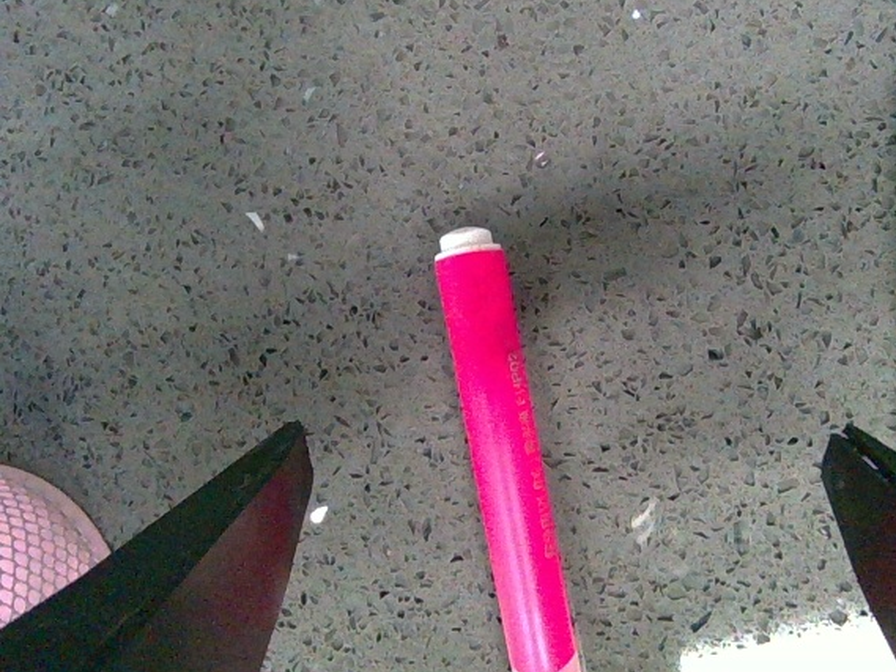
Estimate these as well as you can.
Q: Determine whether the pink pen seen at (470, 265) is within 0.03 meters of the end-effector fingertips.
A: No
